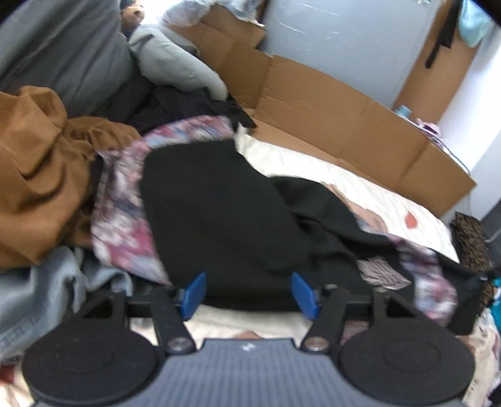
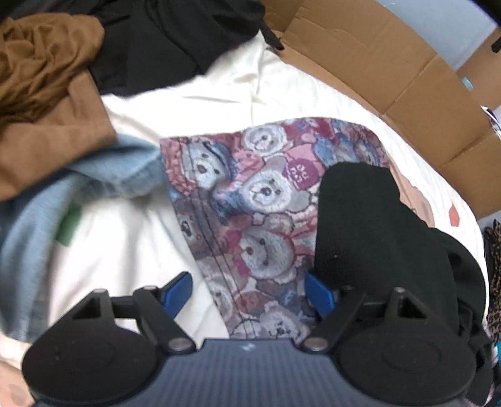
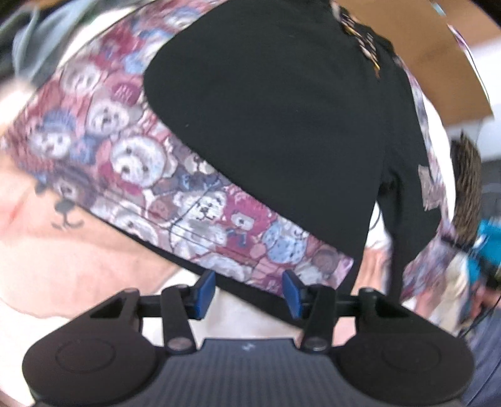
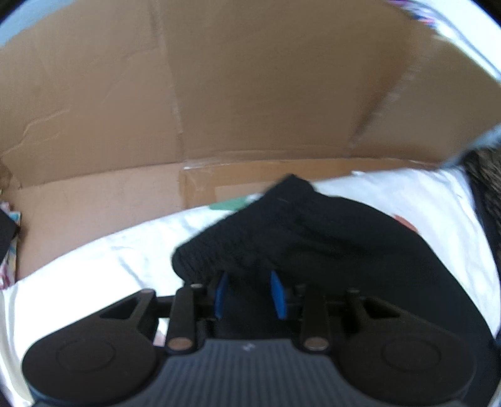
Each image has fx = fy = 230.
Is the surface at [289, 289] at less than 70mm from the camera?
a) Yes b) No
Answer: b)
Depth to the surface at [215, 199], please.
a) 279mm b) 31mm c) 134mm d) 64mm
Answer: a)
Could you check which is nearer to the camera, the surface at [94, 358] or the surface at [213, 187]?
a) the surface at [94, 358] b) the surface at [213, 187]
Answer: a)
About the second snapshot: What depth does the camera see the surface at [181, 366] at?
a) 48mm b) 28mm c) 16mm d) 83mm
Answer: a)
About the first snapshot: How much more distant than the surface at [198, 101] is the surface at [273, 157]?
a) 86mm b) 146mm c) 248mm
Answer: b)
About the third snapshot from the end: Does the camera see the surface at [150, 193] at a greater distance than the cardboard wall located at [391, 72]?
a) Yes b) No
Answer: b)
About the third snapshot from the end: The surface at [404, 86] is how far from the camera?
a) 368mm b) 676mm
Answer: a)
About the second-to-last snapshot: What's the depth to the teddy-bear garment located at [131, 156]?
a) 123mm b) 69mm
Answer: a)
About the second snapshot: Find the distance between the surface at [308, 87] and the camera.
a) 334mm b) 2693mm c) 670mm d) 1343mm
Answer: a)
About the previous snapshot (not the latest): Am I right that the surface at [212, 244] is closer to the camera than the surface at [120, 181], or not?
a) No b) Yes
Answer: a)
